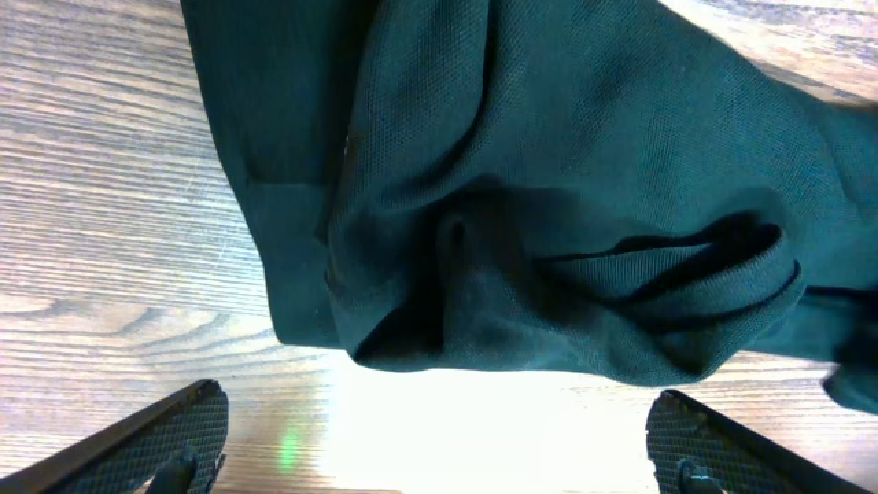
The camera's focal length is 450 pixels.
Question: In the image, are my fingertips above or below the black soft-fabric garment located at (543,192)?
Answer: below

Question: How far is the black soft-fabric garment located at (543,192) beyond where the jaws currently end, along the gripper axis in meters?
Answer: 0.084

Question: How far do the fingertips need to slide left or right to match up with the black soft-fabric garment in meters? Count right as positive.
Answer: 0.038

